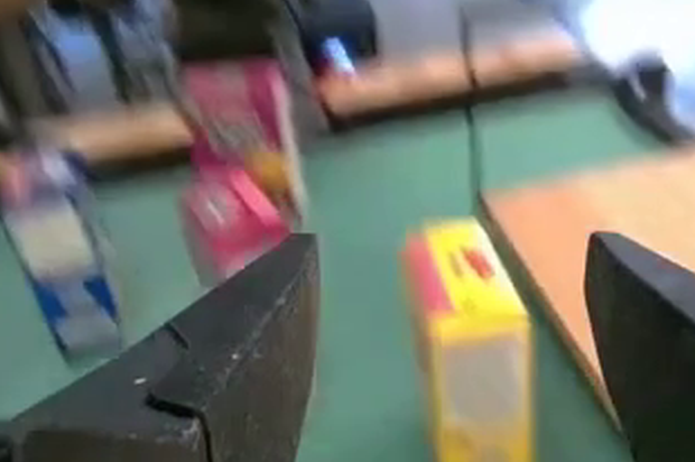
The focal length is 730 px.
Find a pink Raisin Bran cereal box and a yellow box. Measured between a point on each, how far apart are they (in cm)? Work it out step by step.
Pink Raisin Bran cereal box: pixel (238, 95), depth ~ 54.5 cm
Yellow box: pixel (467, 310), depth ~ 30.5 cm
Gap across the image ~ 18.4 cm
Depth gap = 54.5 - 30.5 = 24.0 cm
Straight-line distance = sqrt(gap across the image**2 + depth gap**2) = sqrt(18.4**2 + 24.0**2) = 30.2 cm
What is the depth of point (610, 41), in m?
3.07
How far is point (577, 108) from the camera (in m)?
0.73
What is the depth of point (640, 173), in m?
0.53
